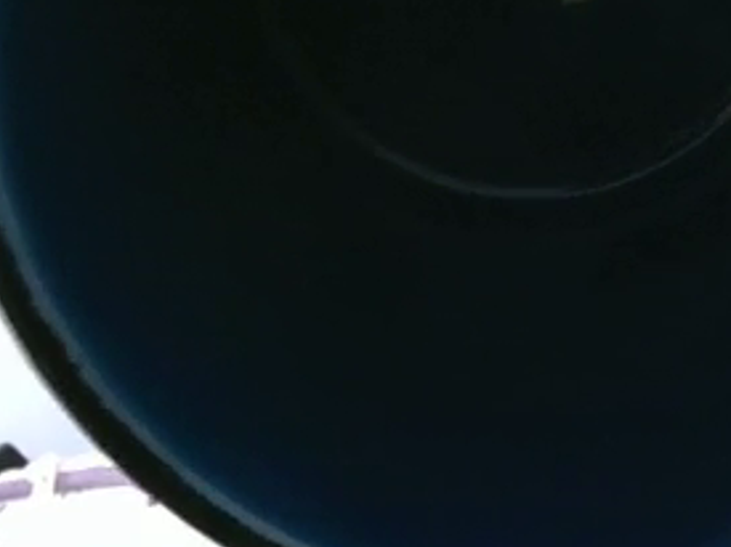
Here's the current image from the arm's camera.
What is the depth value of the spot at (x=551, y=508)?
About 10.8 centimetres
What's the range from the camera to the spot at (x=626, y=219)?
About 14.4 centimetres
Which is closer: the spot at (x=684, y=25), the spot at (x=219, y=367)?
The spot at (x=219, y=367)
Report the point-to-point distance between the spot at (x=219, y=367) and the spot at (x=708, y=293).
About 5.6 centimetres
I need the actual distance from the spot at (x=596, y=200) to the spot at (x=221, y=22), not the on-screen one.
About 5.2 centimetres
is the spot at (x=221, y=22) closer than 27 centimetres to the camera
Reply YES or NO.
YES
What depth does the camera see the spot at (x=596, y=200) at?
About 14.7 centimetres
